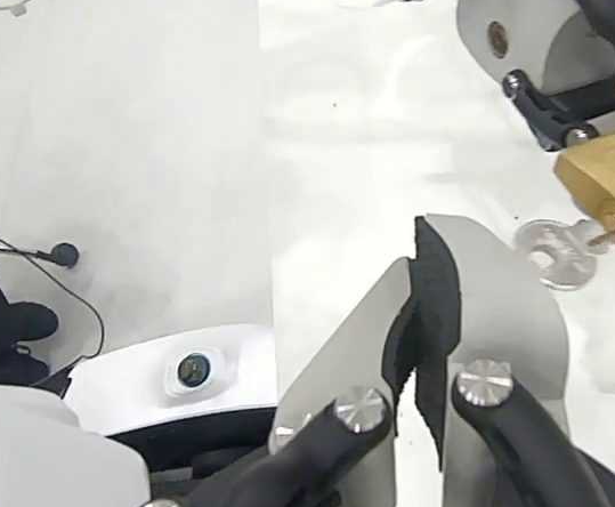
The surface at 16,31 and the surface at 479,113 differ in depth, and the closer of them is the surface at 479,113.
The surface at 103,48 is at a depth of 2.2 meters.
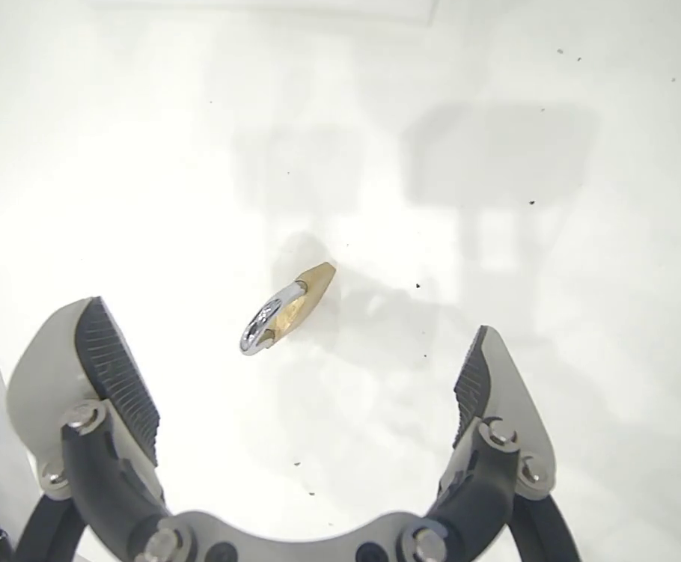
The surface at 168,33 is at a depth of 0.2 meters.
